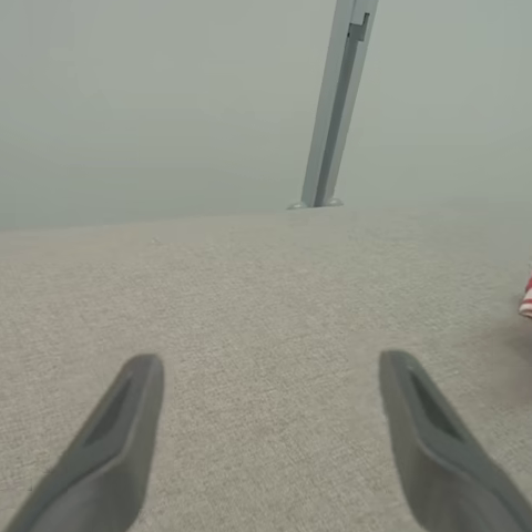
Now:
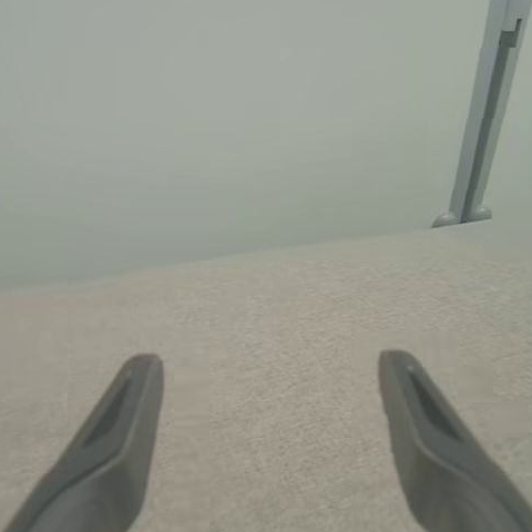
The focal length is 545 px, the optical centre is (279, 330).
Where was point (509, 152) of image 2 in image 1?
[358, 145]
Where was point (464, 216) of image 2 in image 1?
[317, 203]
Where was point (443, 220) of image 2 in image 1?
[297, 205]
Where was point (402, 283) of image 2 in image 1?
[211, 262]
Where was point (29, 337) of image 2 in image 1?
out of view
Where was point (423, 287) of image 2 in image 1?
[232, 267]
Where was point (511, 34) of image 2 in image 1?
[359, 28]
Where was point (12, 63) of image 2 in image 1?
out of view
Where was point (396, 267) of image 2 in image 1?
[209, 246]
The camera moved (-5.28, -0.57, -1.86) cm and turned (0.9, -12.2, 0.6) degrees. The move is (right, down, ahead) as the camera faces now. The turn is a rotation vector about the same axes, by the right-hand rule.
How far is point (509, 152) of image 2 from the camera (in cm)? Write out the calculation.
In image 1: (358, 145)
Lens distortion: small
Without the rotation = (358, 145) rotated by (-0.9, 12.2, -0.6) degrees = (479, 143)
Disparity in x = 479 - 509 = -30 px
Pixels from centre = 479 - 279 = 200 px
Depth = (focal length * move right - pixels from centre * move ahead) / disparity = (545 * (-5.28) - 200 * (-1.86)) / (-30) = (-2877.6 - (-372)) / (-30) = -2505.6 / (-30) = 83.5 cm
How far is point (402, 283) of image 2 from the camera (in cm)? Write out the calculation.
In image 1: (211, 262)
Lens distortion: small
Without the rotation = (211, 262) rotated by (-0.9, 12.2, -0.6) degrees = (327, 271)
Disparity in x = 327 - 402 = -75 px
Pixels from centre = 327 - 279 = 48 px
Depth = (focal length * move right - pixels from centre * move ahead) / disparity = (545 * (-5.28) - 48 * (-1.86)) / (-75) = (-2877.6 - (-89.28)) / (-75) = -2788.32 / (-75) = 37.2 cm
